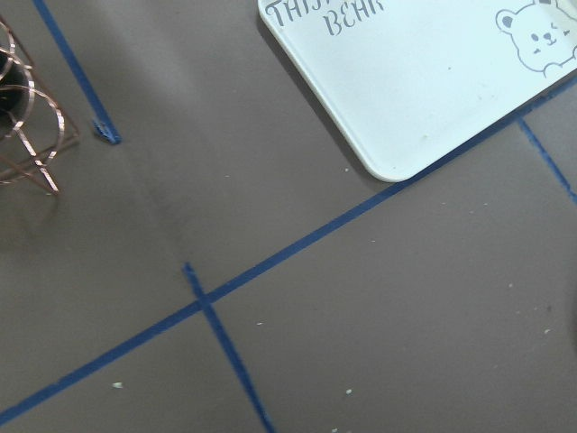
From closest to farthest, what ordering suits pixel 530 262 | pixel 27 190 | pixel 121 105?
pixel 27 190
pixel 121 105
pixel 530 262

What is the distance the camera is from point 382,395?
38.7cm

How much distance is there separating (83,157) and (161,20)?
0.17 m

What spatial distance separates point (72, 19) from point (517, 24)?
20.37 inches

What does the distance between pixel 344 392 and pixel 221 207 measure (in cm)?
20.7

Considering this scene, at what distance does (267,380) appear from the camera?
37.5cm

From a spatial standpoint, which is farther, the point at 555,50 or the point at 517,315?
the point at 555,50

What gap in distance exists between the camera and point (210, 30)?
0.45 m

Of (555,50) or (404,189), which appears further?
(555,50)

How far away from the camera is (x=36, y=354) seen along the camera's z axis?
35.1 cm

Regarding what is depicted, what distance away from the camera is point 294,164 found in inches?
16.88

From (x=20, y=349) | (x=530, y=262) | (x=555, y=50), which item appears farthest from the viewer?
(x=555, y=50)

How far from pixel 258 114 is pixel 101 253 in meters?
0.20

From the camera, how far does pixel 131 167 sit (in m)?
0.40

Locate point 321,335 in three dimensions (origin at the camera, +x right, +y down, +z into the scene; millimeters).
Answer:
(30, 108, 392)

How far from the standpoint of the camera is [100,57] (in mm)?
426

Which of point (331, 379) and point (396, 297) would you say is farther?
point (396, 297)

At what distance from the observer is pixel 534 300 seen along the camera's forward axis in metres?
0.43

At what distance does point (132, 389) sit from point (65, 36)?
351 millimetres

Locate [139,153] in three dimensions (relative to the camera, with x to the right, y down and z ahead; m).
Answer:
(-0.145, -0.063, 0.407)

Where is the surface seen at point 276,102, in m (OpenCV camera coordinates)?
(-0.013, -0.123, 0.443)

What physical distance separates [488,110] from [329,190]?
0.22 m

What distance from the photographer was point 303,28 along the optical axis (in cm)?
47.0
